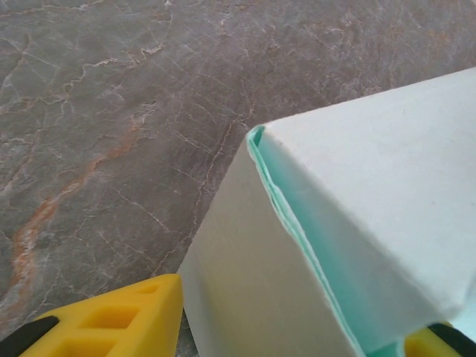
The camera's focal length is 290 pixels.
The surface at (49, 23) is 0.0 cm above the table.
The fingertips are 4.8 cm off the table.
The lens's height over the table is 13.8 cm.
